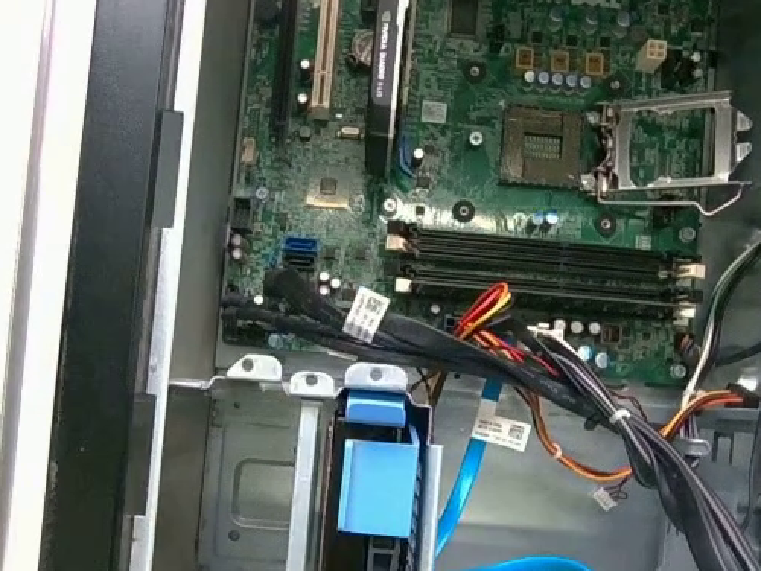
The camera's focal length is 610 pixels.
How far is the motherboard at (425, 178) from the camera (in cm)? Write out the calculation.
Physical size ≈ 23.4 cm
Endpoints: (236, 168), (698, 193)
Size in pixels = √((698 − 236)² + (193 − 168)²) = 463 px
Depth = focal length × physical size / size in pixels = 610 × 23.4 / 463 = 30.8 cm
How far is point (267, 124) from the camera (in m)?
0.314
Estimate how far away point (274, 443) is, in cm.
32.4
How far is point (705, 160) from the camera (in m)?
0.309
